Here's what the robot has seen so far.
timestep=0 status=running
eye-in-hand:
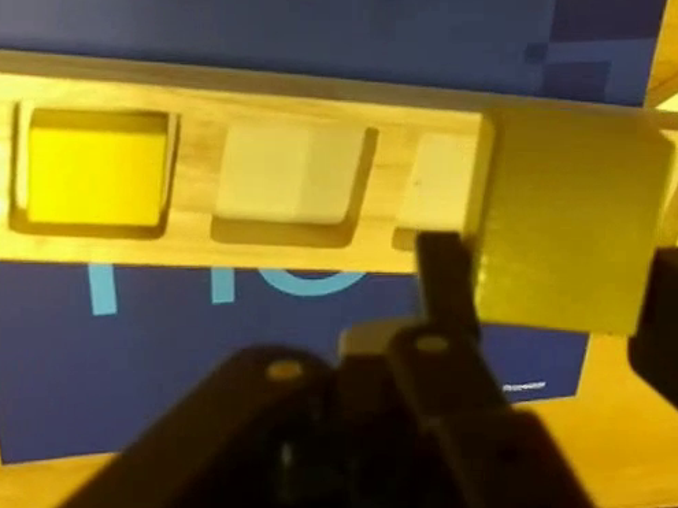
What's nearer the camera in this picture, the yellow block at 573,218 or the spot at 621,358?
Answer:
The yellow block at 573,218 is closest.
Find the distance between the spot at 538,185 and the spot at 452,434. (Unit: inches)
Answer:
My estimate is 2.5 inches.
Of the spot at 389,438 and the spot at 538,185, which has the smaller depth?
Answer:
That's the spot at 389,438.
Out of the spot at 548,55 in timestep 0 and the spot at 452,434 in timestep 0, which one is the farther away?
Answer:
That's the spot at 548,55 in timestep 0.
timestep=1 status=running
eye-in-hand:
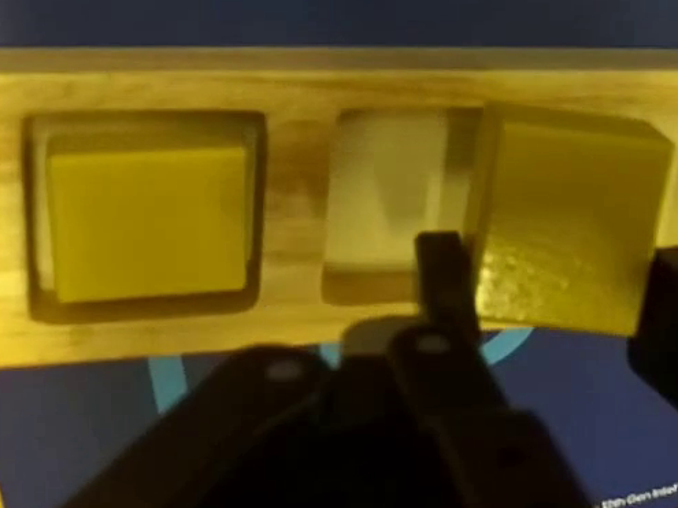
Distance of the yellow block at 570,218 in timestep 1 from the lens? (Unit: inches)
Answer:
6.2 inches, roughly.
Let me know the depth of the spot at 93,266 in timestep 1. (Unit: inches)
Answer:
Its depth is about 6.6 inches.
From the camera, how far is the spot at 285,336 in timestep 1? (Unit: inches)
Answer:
It's roughly 7.3 inches from the lens.
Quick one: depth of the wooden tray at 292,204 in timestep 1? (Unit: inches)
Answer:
It's about 6.8 inches away.
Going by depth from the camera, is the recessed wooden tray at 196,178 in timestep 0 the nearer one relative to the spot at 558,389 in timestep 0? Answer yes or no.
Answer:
yes
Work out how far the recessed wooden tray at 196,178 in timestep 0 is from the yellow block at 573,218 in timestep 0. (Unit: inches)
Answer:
~5.0 inches
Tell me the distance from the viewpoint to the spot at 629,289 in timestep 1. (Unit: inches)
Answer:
It's 6.3 inches away.
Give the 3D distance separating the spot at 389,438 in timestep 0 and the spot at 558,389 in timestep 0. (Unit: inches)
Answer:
Somewhere around 9.8 inches.
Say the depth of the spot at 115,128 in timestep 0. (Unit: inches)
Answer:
Depth: 9.5 inches.
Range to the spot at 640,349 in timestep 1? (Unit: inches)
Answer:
6.6 inches.
